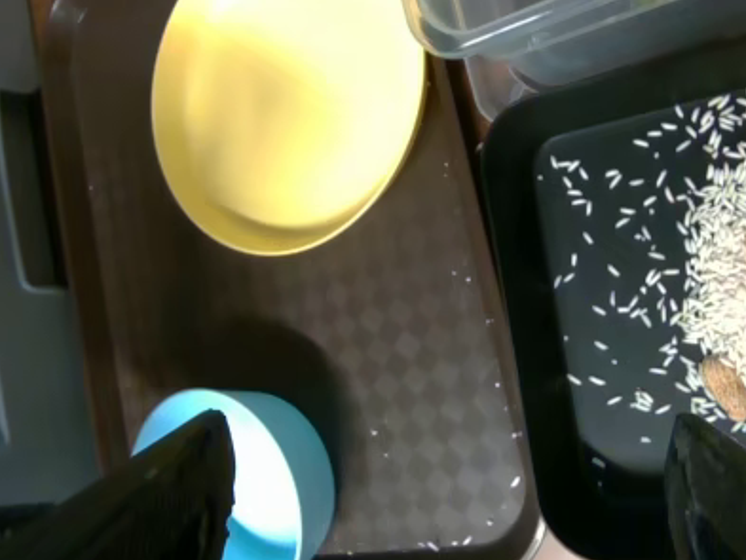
Is the black tray located at (x=602, y=502) less or more of a hazard to an arm working on the left side of the view than to one on the right?
A: more
B: less
B
As a diptych made by cutting this image in two, which panel omits the part of the black tray located at (x=602, y=502), left or right?
A: right
B: left
B
